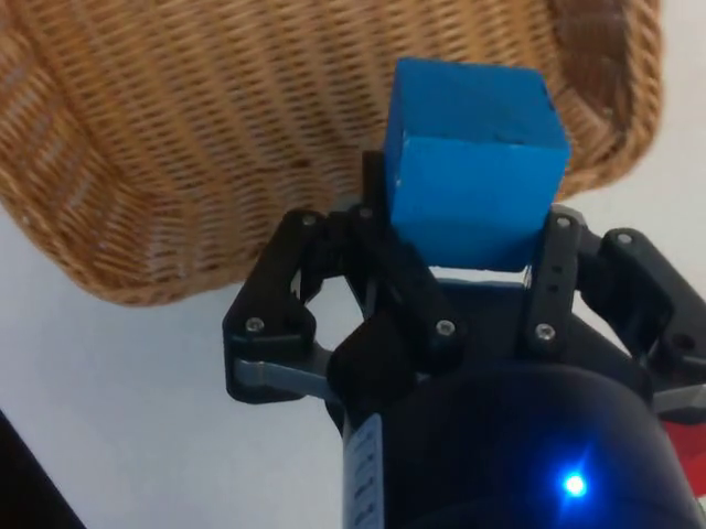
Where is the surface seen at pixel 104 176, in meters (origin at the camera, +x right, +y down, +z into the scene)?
(-0.131, -0.052, 0.351)

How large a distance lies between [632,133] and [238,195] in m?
0.195

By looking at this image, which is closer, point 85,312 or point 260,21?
point 260,21

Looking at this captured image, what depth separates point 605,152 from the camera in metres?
0.312

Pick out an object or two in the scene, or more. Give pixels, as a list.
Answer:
- blue block (474, 165)

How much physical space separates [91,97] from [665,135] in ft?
0.992

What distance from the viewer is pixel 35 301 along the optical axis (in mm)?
424

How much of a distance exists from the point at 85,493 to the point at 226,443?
0.428 feet

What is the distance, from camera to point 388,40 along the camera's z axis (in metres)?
0.322

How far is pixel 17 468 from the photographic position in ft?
1.710

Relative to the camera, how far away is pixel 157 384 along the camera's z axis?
472 millimetres

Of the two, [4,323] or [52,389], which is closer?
[4,323]

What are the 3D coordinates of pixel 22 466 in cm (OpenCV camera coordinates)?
(-25.5, 14.6, 52.0)

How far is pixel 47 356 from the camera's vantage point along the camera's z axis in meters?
0.453

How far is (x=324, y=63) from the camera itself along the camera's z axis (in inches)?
12.89

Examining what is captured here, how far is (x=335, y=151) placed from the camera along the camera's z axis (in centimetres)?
35.2

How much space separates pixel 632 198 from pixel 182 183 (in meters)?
0.257

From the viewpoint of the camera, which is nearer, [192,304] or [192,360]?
[192,304]
